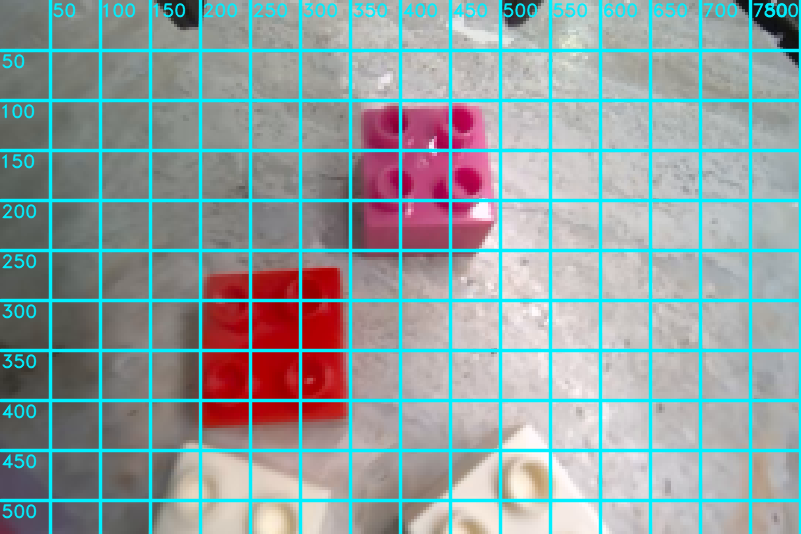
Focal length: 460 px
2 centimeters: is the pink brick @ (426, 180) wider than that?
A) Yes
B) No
A)
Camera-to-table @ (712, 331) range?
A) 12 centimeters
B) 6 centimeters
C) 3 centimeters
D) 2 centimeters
A)
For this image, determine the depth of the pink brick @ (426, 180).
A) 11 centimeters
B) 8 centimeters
A)
